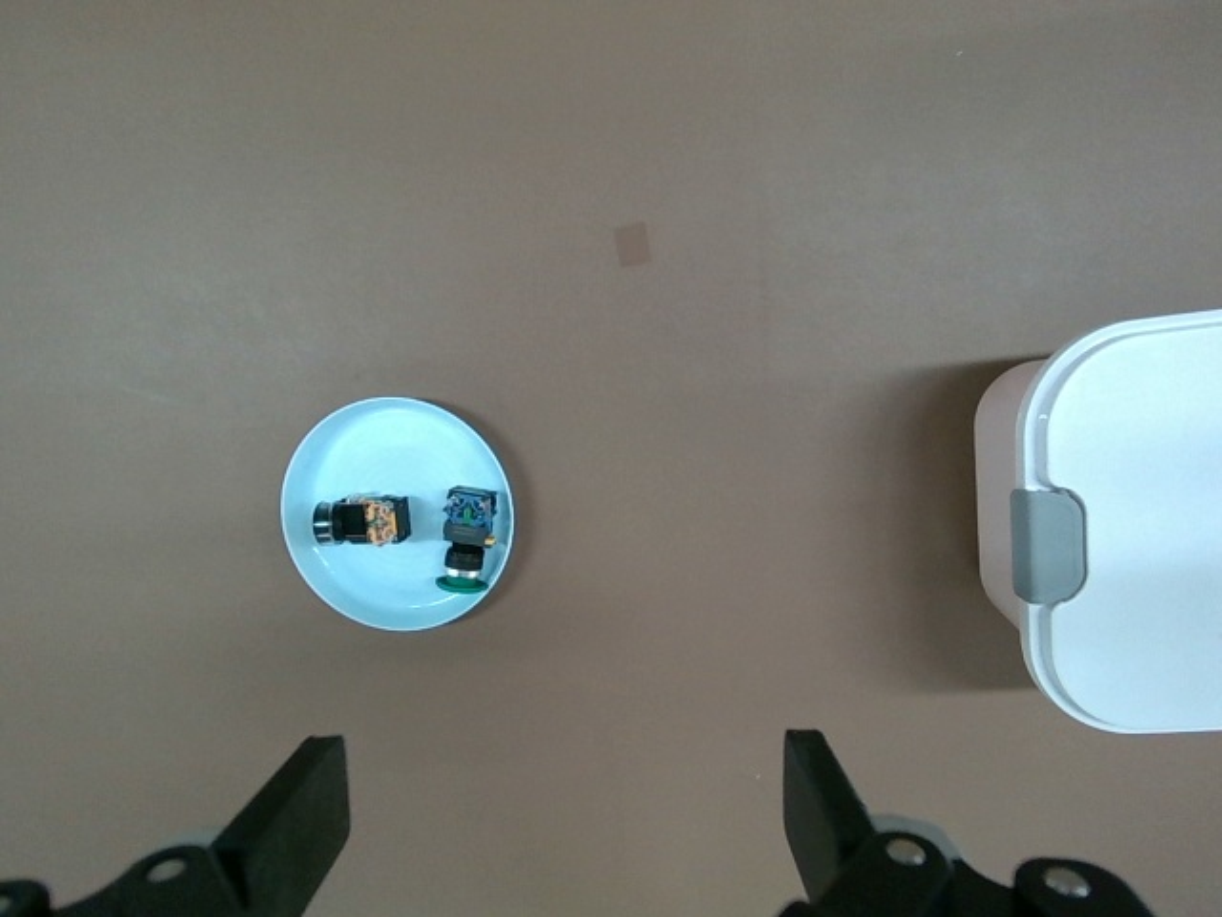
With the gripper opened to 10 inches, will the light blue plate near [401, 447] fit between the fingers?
yep
